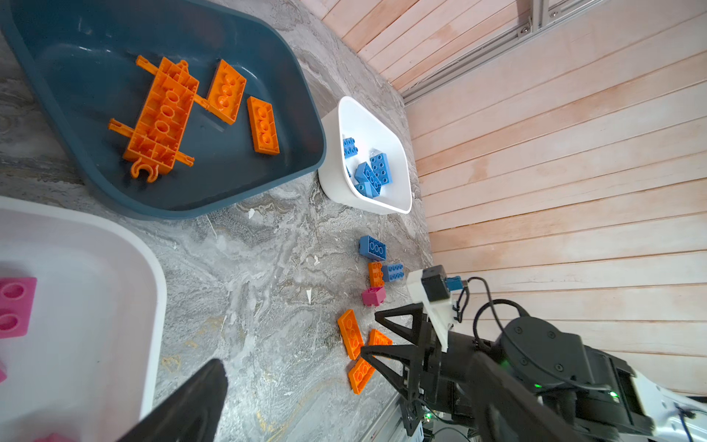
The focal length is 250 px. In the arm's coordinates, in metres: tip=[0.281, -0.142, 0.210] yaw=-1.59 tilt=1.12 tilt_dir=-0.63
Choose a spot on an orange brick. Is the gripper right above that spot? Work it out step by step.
Orange brick: pixel (352, 336)
Going straight down, the gripper lands at: (165, 349)
Gap right in the picture ~ 0.250 m
Gap up in the picture ~ 0.003 m
Picture right, in the arm's axes = (cos(yaw), sin(yaw)) = (cos(-1.59), sin(-1.59)) = (-0.019, -1.000)
Picture up, in the arm's axes = (-sin(yaw), cos(yaw)) = (1.000, -0.019)
Move = gap right * picture right + gap up * picture up = 0.250 * (-0.019, -1.000) + 0.003 * (1.000, -0.019) = (-0.002, -0.250) m
Goal = tip + move = (0.281, -0.142) + (-0.002, -0.250) = (0.279, -0.392) m
Distance to move = sqrt((-0.002)**2 + (-0.250)**2) = 0.250 m
Lined up (within 0.02 m)? 0.250 >= 0.02, so no
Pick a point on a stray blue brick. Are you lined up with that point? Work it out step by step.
Stray blue brick: pixel (371, 247)
Going straight down, the gripper lands at: (165, 349)
Gap right in the picture ~ 0.296 m
Gap up in the picture ~ 0.147 m
Picture right, in the arm's axes = (cos(yaw), sin(yaw)) = (cos(-1.59), sin(-1.59)) = (-0.019, -1.000)
Picture up, in the arm's axes = (-sin(yaw), cos(yaw)) = (1.000, -0.019)
Move = gap right * picture right + gap up * picture up = 0.296 * (-0.019, -1.000) + 0.147 * (1.000, -0.019) = (0.141, -0.299) m
Goal = tip + move = (0.281, -0.142) + (0.141, -0.299) = (0.422, -0.441) m
Distance to move = sqrt(0.141**2 + (-0.299)**2) = 0.331 m
Lined up (within 0.02 m)? 0.331 >= 0.02, so no
